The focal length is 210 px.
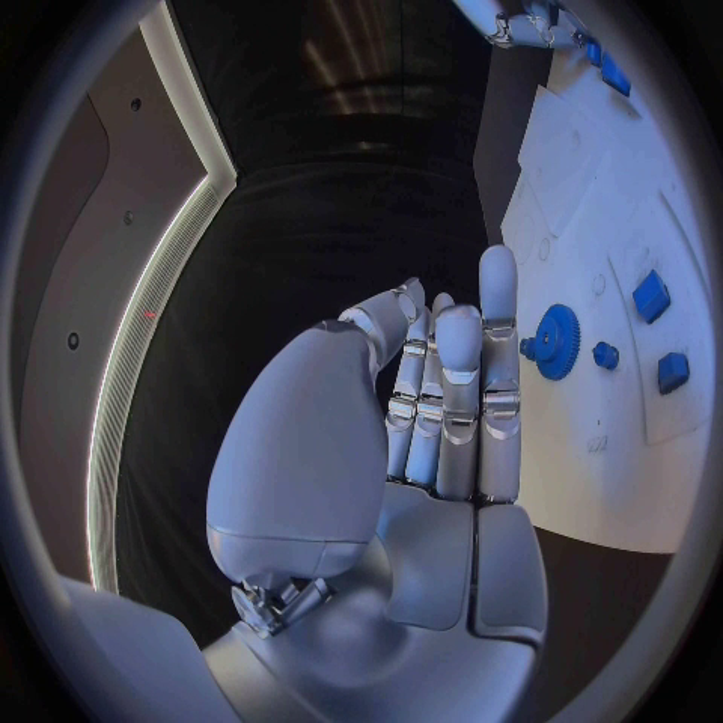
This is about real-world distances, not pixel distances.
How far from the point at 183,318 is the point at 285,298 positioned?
64.6 cm

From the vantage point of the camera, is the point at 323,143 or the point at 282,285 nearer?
the point at 282,285

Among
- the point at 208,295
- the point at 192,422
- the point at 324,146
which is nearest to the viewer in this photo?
the point at 192,422

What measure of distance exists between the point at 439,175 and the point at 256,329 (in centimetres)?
105.6

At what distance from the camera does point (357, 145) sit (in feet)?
3.212

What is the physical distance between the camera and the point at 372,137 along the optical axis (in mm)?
939

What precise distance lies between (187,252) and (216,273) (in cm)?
43.7

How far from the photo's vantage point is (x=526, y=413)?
19.5cm

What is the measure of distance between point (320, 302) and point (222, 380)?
1.481 feet

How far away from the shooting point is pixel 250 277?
2.632 ft

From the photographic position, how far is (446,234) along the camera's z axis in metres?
0.741

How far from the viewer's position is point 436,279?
68.6 centimetres

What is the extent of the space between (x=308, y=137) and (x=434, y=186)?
838mm

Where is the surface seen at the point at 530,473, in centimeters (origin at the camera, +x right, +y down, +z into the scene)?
(17.7, 9.5, 16.2)

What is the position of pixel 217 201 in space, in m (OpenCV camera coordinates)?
(-1.039, -0.915, 1.065)

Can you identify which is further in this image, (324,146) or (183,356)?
(324,146)

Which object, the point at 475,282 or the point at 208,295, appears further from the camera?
the point at 208,295

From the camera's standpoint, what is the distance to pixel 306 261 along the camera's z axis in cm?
77.9

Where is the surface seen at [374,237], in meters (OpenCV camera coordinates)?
(0.041, -0.404, 0.773)

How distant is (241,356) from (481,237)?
1034 mm

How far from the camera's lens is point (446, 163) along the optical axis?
886mm

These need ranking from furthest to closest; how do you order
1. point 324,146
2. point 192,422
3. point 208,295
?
point 324,146 → point 208,295 → point 192,422

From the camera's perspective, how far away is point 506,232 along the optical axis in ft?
0.861
